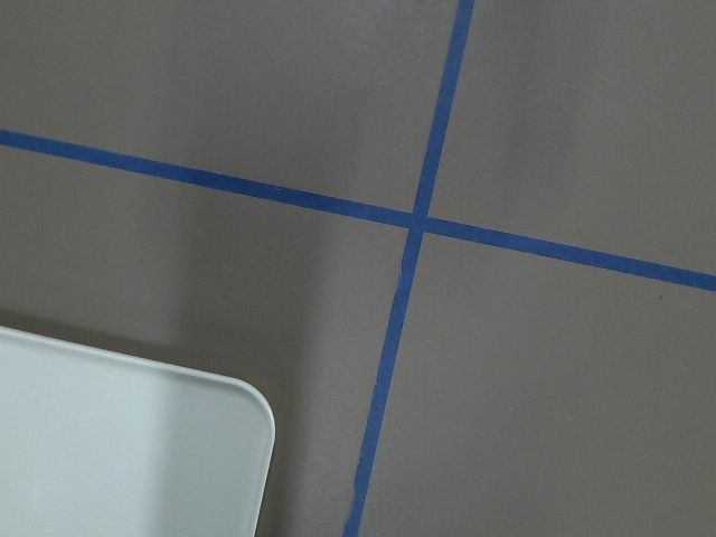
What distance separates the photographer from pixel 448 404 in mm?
345

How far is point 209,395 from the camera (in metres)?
0.343

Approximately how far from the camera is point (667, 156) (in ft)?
1.088

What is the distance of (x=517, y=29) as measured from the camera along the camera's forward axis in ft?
1.079

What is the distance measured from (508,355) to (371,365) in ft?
0.297

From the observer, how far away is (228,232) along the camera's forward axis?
34.1 cm

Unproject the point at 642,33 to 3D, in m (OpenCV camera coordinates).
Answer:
(0.181, -0.149, 0.327)

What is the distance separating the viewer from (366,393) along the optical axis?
345 mm

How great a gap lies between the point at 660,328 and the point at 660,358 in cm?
2.0

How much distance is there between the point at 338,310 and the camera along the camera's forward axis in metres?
0.342

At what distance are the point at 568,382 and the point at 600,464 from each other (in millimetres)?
61

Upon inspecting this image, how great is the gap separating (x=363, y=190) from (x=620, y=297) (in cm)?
18.2

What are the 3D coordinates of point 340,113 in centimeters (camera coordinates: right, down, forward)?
(-1.1, -9.9, 33.5)

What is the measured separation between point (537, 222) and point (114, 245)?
0.915ft

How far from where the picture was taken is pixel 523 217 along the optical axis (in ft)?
1.102

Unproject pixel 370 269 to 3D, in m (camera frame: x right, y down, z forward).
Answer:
(0.008, 0.002, 0.340)

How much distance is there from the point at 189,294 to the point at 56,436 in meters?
0.133

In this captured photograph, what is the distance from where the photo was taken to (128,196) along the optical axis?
0.341m
